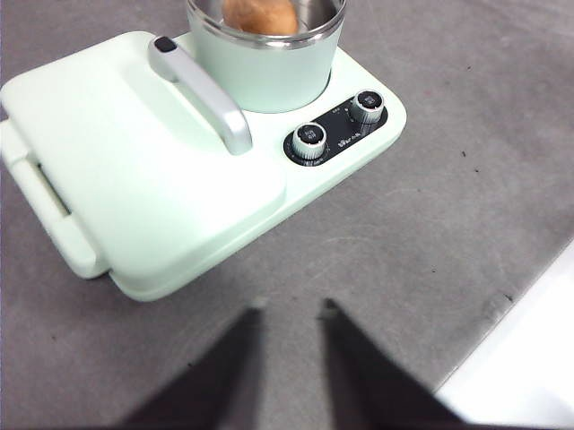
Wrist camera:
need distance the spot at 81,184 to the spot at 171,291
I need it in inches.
about 4.5in

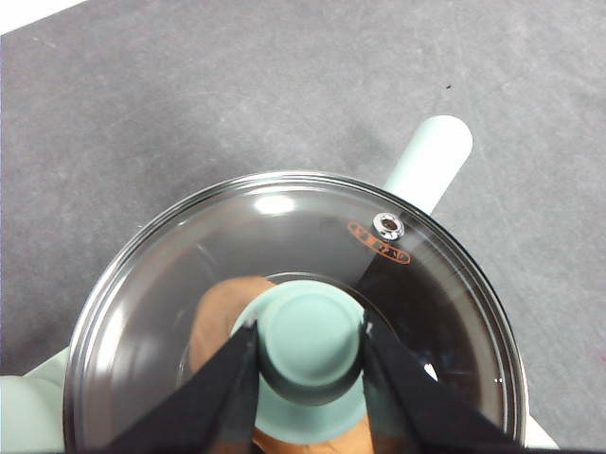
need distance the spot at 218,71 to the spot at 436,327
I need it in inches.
about 12.6in

